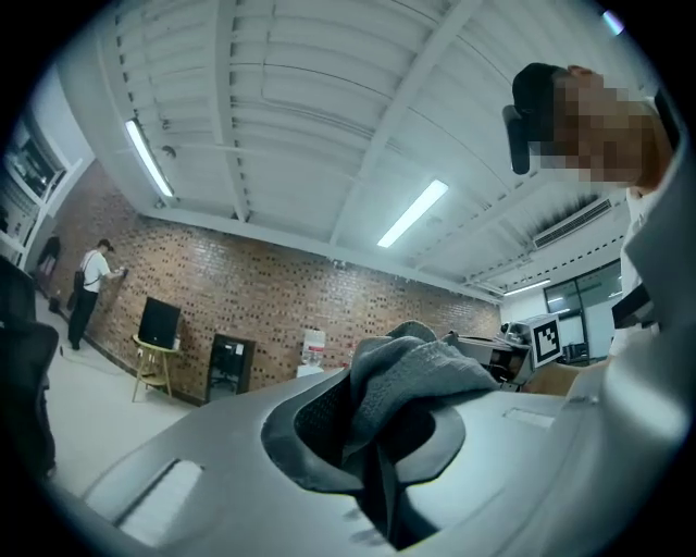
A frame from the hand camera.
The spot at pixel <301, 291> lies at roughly 7.4 feet from the camera.
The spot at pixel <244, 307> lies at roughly 6.3 feet from the camera.
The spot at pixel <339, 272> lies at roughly 8.3 feet from the camera.
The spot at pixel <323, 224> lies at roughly 8.2 feet from the camera.
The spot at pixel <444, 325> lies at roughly 9.7 feet from the camera.
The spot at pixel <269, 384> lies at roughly 5.7 feet from the camera.
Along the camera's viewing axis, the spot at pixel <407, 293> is 9.4 feet out.
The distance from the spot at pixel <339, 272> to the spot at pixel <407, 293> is 4.2 feet.
